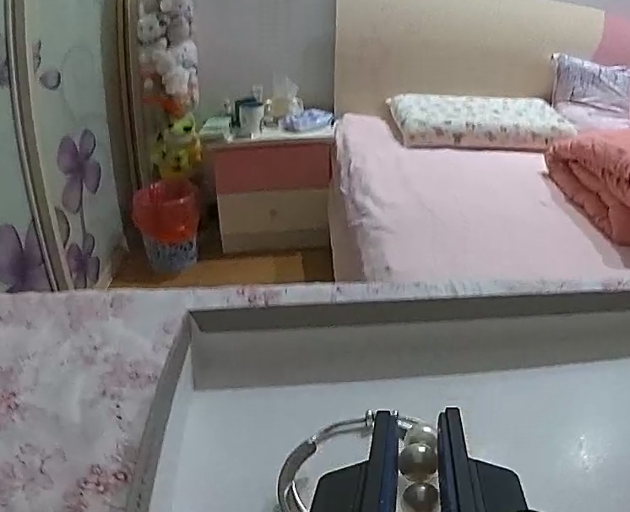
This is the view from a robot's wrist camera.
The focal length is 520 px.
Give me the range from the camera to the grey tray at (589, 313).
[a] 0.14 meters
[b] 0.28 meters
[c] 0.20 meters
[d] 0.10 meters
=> b
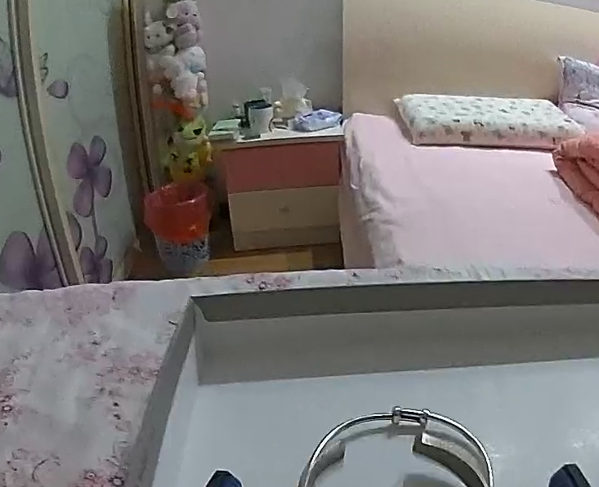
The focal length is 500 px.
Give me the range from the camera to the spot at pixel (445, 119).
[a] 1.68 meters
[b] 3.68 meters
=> a
